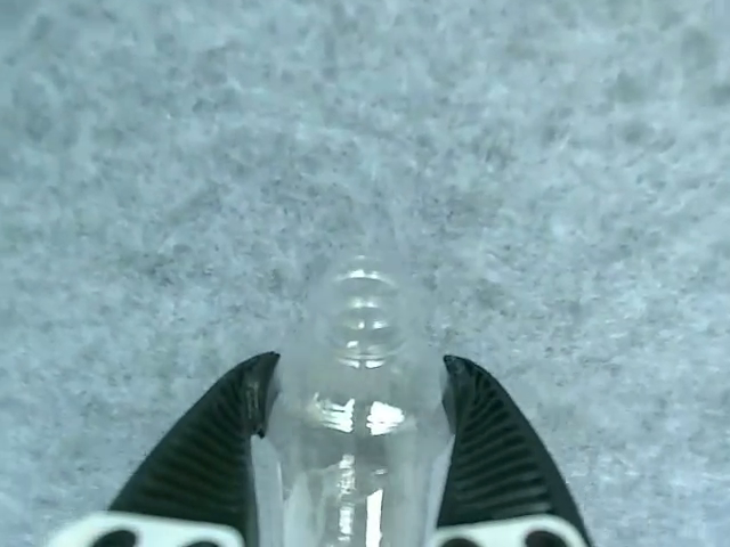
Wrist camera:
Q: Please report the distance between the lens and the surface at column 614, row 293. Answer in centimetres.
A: 11.7 cm
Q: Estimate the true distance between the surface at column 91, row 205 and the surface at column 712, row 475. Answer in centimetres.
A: 17.5 cm
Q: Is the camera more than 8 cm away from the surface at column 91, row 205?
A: Yes
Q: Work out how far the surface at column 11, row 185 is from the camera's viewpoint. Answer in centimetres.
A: 11.7 cm
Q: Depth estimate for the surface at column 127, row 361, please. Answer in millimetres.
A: 140 mm
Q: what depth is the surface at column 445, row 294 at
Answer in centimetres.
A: 12.1 cm
